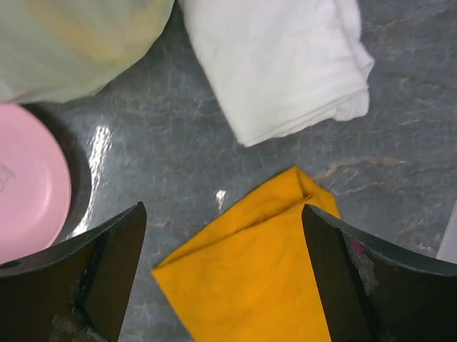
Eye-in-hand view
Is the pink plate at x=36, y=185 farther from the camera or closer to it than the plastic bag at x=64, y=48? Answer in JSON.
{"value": "farther"}

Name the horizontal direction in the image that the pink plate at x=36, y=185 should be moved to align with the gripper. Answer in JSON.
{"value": "right"}

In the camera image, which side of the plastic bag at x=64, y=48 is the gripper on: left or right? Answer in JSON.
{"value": "right"}

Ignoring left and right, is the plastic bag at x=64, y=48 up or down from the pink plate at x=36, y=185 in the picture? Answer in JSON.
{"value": "up"}

